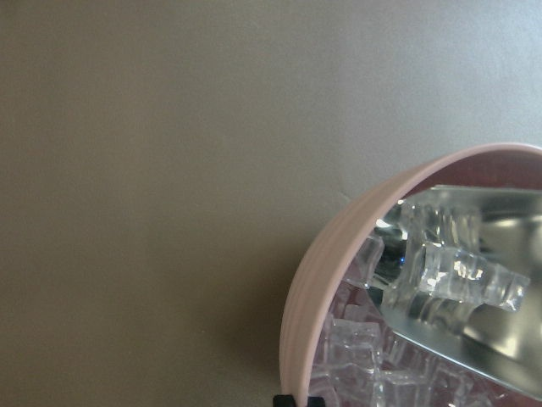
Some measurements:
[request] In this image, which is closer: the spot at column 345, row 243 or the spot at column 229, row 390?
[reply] the spot at column 345, row 243
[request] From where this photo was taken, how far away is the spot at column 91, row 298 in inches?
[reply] approx. 8.2 in
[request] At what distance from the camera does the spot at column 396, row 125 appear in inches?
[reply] approx. 10.6 in
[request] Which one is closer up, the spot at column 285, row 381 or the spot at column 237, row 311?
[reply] the spot at column 285, row 381
